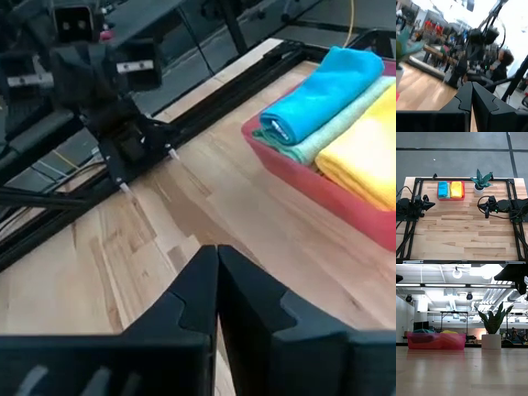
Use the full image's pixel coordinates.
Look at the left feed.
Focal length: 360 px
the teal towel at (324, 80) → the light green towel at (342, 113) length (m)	0.062
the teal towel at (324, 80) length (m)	0.157
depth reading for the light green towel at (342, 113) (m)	0.417
